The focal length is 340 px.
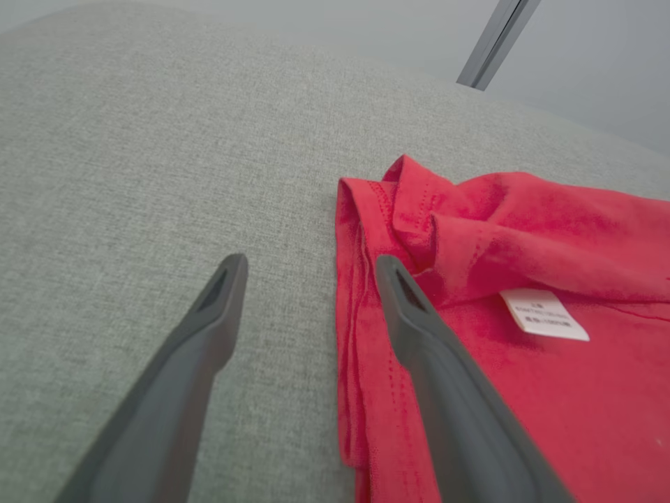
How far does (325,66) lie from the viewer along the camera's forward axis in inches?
11.46

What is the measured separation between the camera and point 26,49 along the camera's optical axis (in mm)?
214

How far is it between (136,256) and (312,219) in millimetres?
76

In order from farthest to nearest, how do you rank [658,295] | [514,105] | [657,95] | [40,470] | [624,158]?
[657,95]
[514,105]
[624,158]
[658,295]
[40,470]

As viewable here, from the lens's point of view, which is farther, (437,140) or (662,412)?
(437,140)

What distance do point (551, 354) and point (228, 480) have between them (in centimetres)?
13.0

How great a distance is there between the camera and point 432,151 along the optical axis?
9.01 inches

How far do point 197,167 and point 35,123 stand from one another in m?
0.089

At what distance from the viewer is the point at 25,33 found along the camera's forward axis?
9.16 inches

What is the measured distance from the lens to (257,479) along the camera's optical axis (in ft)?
0.329

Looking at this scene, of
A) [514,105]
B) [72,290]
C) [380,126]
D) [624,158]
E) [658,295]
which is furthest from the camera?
[514,105]

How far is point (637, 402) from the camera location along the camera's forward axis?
138mm

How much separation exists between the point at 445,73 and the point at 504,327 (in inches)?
24.35

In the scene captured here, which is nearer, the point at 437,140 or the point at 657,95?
the point at 437,140

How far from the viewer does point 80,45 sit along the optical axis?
0.230m

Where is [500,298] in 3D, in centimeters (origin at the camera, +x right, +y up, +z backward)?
(7.2, -2.0, -15.3)

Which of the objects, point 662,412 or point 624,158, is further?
point 624,158

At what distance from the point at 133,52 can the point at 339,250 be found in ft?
0.715

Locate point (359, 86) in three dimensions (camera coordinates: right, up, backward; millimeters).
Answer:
(20, 134, -275)

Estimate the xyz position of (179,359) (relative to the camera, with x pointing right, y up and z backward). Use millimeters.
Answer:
(-31, -22, -69)

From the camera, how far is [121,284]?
0.123 meters

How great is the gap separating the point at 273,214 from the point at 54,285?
3.47 inches

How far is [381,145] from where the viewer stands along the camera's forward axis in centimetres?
21.9
